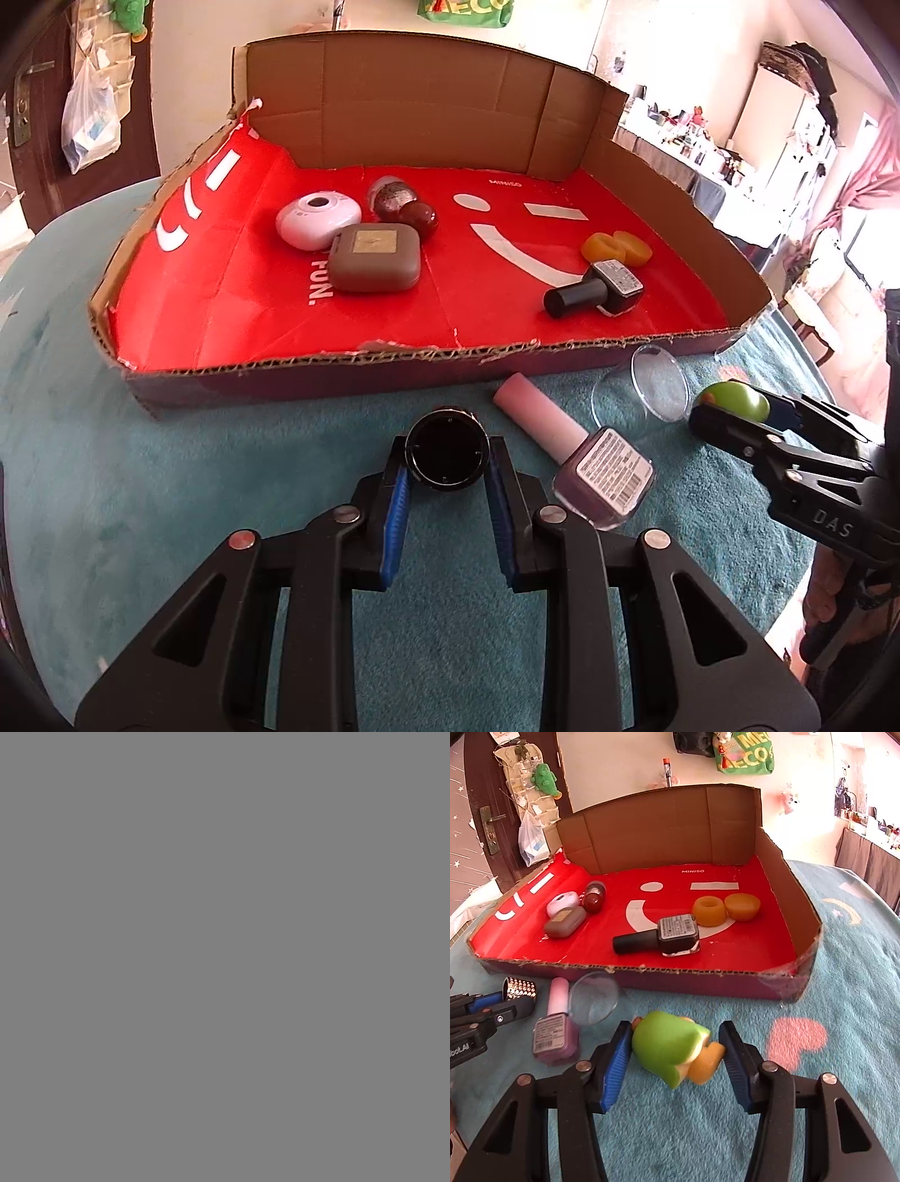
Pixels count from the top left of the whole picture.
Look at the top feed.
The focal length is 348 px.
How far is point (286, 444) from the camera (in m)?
0.122
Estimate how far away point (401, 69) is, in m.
0.222
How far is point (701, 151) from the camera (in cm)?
119.0
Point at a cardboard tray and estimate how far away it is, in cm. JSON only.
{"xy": [315, 369], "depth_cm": 10.3}
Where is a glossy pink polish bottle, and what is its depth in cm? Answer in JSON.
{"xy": [585, 457], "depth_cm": 12.2}
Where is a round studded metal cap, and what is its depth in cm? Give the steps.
Pixel: (447, 457)
Opposite edges: (407, 462), (487, 437)
Size in the image = √((487 - 407)² + (462 - 437)²) = 84 px
True size ≈ 2.7 cm
Depth = focal length · true size / size in the image = 348 · 2.7 / 84 = 11.2 cm
